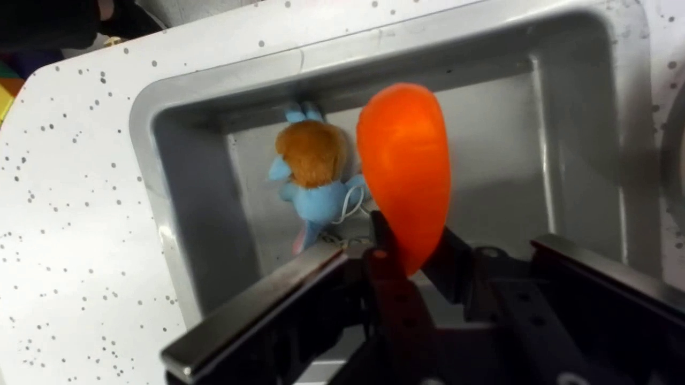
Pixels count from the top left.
Between the point at 195,147 and the point at 342,256, what's the distance in inches? Format: JSON

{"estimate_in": 6.5}

I need to know: is the blue toy near 313,179 nearer the camera than the point at 518,269 is? Format: JSON

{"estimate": false}

Check the photo: how much farther is the sink near 206,214 than the point at 465,35 in inches? Format: JSON

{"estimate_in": 3.2}

